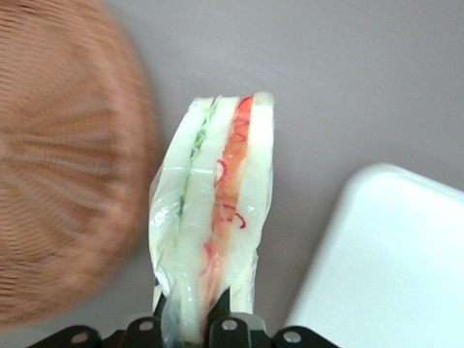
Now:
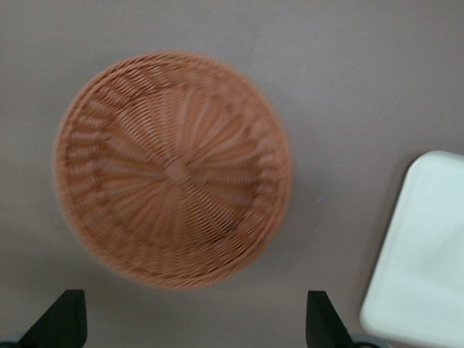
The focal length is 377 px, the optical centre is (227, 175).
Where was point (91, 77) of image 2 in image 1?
out of view
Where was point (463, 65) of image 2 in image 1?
[451, 36]
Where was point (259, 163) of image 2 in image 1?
[117, 145]
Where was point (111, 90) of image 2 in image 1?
out of view
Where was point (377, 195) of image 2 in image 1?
[301, 220]
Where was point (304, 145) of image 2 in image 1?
hidden
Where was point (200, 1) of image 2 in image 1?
out of view
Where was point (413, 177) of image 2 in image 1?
[357, 200]
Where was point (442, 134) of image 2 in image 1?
[408, 139]
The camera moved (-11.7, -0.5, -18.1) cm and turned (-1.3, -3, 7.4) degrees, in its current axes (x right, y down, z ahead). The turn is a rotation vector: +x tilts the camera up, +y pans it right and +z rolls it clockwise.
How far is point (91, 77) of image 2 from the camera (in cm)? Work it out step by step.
Match in image 1: out of view, so can't triangulate
Depth ≈ 49.8 cm
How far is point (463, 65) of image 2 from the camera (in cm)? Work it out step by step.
Match in image 1: (451, 36)
Lens distortion: small
With the camera's turn undone = (451, 36) rotated by (1.3, 3, -7.4) degrees = (459, -9)
Disparity in y = -9 - 65 = -74 px
Pixels from centre = -9 - 175 = -184 px
Depth = (focal length · move down - pixels from centre · move ahead) / disparity = (377 · (-0.5) - (-184) · (-18.1)) / (-74) = (-188.5 - 3330.4) / (-74) = -3518.9 / (-74) = 47.6 cm
